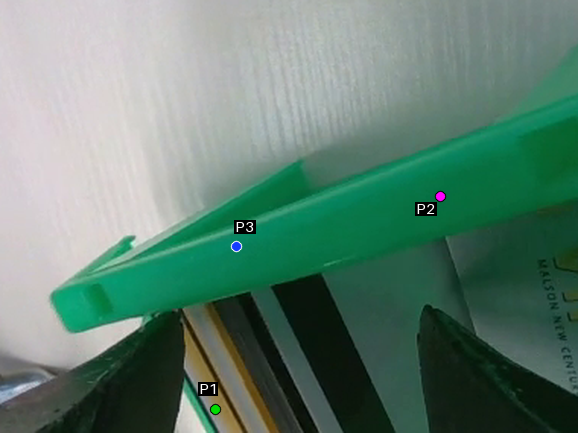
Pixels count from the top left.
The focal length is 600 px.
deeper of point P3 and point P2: Point P3.
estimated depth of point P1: 6.6 in.
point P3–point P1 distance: 3.5 in.
